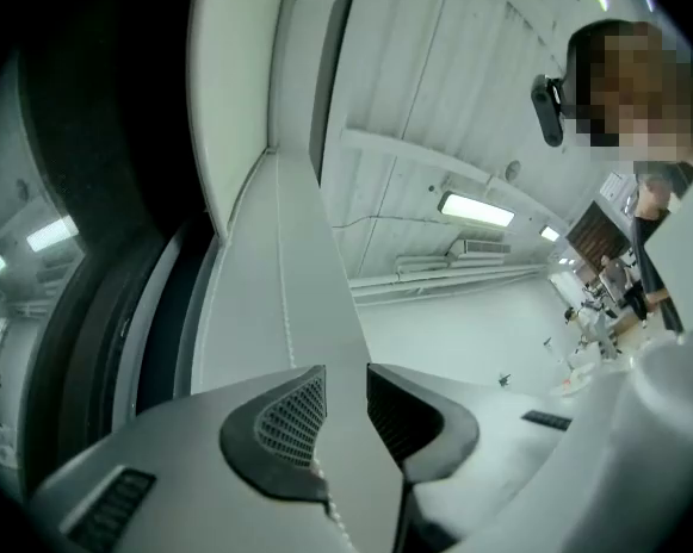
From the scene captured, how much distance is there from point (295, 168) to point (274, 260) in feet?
1.586

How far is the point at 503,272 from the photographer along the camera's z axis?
239.2 centimetres

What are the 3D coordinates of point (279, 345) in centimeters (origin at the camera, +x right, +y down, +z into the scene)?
(-8.6, 8.8, 21.6)

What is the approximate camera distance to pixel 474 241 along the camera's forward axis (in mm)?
1974

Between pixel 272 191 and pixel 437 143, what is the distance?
53.50 inches

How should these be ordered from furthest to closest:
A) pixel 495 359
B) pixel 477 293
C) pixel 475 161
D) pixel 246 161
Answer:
pixel 477 293, pixel 495 359, pixel 475 161, pixel 246 161

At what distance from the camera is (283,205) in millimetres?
422

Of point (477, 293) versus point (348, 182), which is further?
point (477, 293)

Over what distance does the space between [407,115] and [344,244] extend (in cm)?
121.1

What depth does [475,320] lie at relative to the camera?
2.186 metres

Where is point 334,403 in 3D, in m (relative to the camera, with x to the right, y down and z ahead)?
(-0.015, 0.146, 0.181)

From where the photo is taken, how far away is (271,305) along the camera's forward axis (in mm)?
249

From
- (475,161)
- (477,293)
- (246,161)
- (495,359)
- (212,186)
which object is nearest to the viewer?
(212,186)

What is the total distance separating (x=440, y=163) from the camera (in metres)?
1.127

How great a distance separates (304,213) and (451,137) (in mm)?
1469

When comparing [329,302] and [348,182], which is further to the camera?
[348,182]

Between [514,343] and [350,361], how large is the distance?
10.556ft

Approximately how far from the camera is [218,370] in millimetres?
179

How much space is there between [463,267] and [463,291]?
1.529 ft

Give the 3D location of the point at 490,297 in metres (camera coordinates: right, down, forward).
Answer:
(2.367, 0.342, 2.464)

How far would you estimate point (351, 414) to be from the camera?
0.576 ft

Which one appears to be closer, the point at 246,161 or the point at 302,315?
the point at 302,315

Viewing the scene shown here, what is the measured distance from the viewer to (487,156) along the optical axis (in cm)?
121.8
